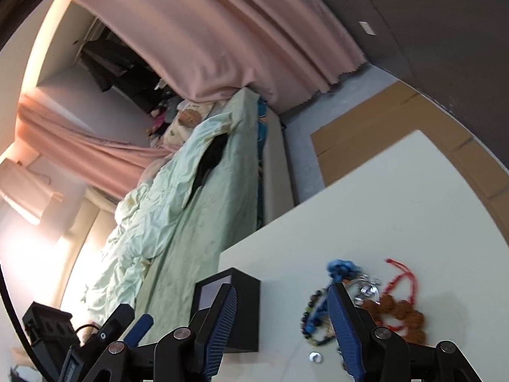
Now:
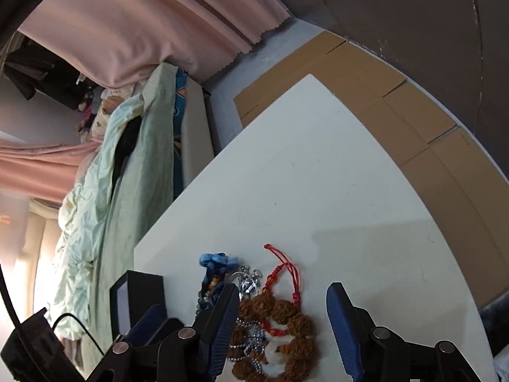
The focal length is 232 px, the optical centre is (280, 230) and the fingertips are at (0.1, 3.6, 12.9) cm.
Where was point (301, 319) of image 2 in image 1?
[417, 316]
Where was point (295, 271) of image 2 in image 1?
[414, 280]
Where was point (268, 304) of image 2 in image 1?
[389, 304]
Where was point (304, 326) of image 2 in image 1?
[420, 320]
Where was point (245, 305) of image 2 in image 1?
[367, 305]
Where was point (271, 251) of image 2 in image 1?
[393, 264]
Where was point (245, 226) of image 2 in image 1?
[368, 243]
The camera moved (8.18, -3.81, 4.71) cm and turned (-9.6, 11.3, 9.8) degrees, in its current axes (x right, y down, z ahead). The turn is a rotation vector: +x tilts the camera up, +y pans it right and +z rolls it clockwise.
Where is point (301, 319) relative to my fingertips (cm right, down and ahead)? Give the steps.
Match in image 1: (417, 316)
Lens distortion: too large to triangulate
Depth ≈ 15.5 cm
Right of the camera ≈ 1.5 cm
Down from the camera ≈ 6.3 cm
Offset = (right, down, depth) − fingertips = (1.5, 6.3, 15.5) − (0.1, 3.6, 12.9) = (1.4, 2.7, 2.6) cm
Between the fingers? no
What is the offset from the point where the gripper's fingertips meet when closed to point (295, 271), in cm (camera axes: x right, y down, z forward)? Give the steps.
Match in image 1: (414, 280)
Lens distortion: too large to triangulate
Depth ≈ 17.6 cm
Right of the camera = (x − centre x) × depth / focal length = (295 − 280) × 17.6 / 232 = 1.1 cm
Down from the camera = (y − centre y) × depth / focal length = (271 − 230) × 17.6 / 232 = 3.1 cm
Offset = (right, down, depth) − fingertips = (1.1, 3.1, 17.6) − (0.1, 3.6, 12.9) = (1.0, -0.5, 4.7) cm
Between the fingers? no
